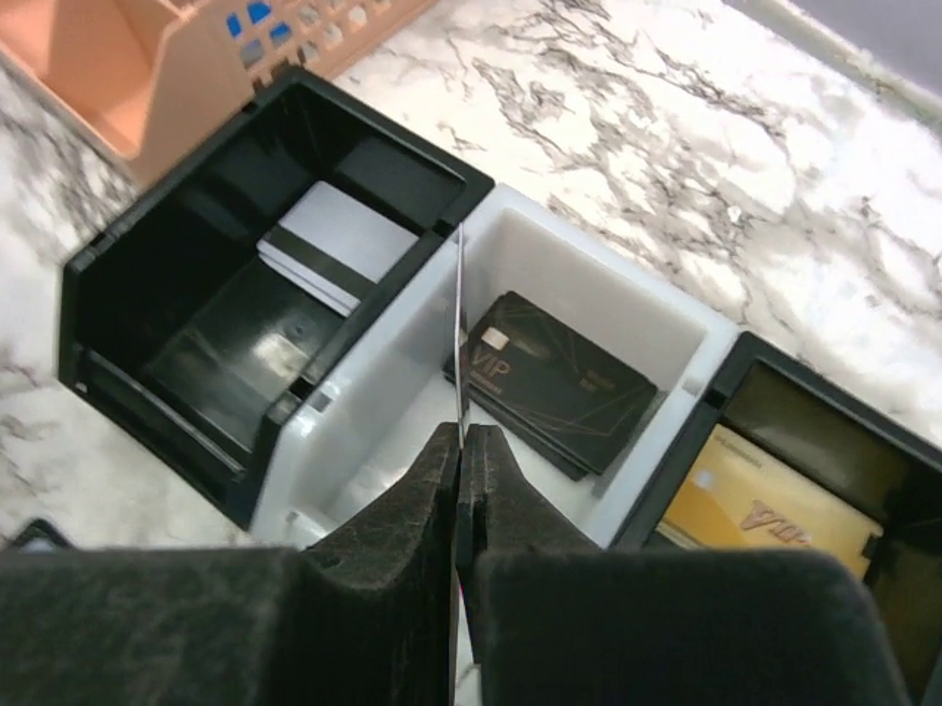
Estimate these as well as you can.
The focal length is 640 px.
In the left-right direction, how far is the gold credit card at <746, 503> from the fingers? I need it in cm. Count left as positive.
-12.2
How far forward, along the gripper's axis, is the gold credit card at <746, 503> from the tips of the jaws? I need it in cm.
5.2
